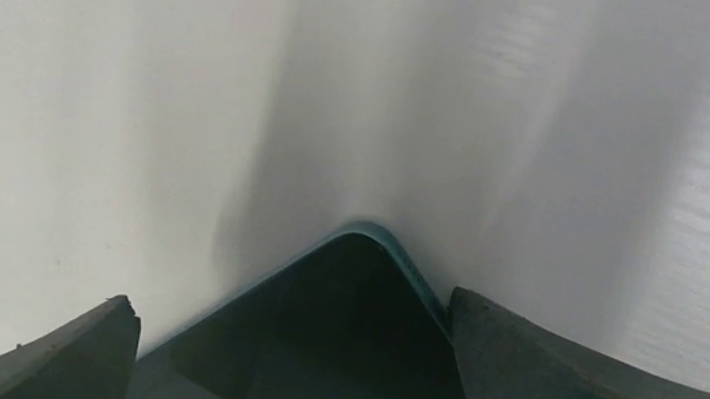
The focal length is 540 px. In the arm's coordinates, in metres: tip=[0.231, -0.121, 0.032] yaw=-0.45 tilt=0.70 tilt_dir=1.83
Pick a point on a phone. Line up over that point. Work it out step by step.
Phone: pixel (322, 370)
Going straight down, the gripper lands at: (315, 283)
Gap right in the image ≈ 0.003 m
Gap up in the image ≈ -0.031 m
Image right, in the arm's axes = (cos(yaw), sin(yaw)) = (cos(-0.45), sin(-0.45)) = (0.900, -0.435)
Image up, in the arm's axes = (-sin(yaw), cos(yaw)) = (0.435, 0.900)
Move = gap right × image right + gap up × image up = 0.003 × (0.900, -0.435) + (-0.031) × (0.435, 0.900) = (-0.011, -0.029) m
New position = tip + move = (0.231, -0.121) + (-0.011, -0.029) = (0.220, -0.150) m
Length of the move = √((-0.011)² + (-0.029)²) = 0.031 m
Already lined up (within 0.02 m)? 0.031 ≥ 0.02, so no
